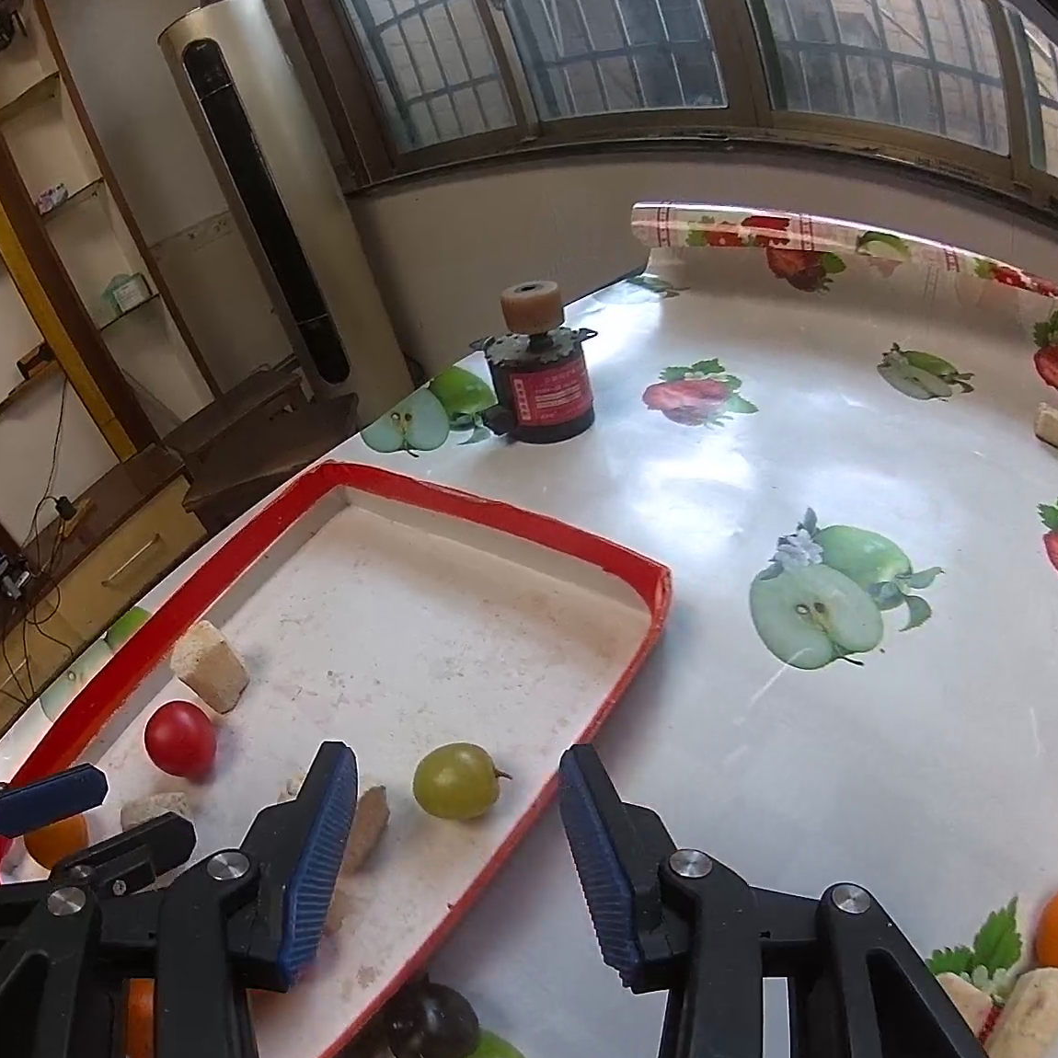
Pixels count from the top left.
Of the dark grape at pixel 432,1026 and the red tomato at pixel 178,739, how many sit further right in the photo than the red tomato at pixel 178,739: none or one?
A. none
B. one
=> B
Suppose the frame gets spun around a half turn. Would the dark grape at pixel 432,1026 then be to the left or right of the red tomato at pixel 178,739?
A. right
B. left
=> B
